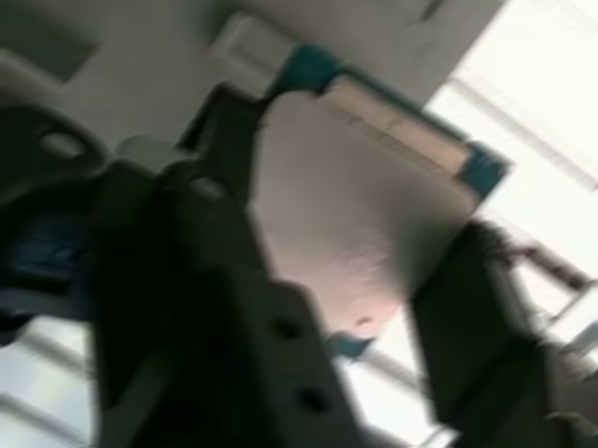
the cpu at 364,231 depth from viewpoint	152 millimetres.
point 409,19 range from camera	265 millimetres.
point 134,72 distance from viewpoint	284 millimetres.
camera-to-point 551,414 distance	107 millimetres.
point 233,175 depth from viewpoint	121 millimetres.
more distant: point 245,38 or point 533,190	Point 533,190.
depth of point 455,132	148 millimetres.
